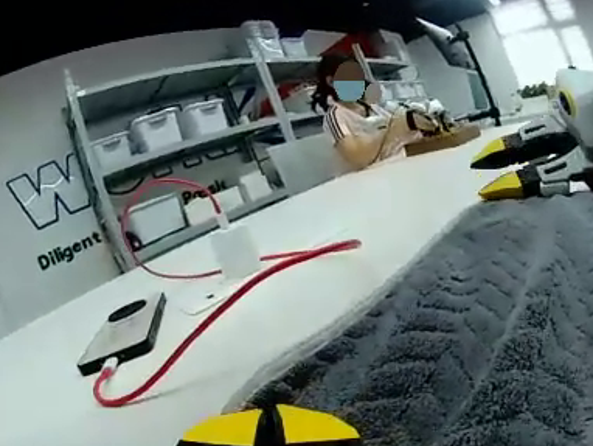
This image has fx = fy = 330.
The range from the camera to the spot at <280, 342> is 19 centimetres.
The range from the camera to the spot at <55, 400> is 19 centimetres.
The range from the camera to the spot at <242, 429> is 9 centimetres.
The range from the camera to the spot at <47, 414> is 17 centimetres.
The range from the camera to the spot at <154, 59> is 254 centimetres.
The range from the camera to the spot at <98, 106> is 190 centimetres.
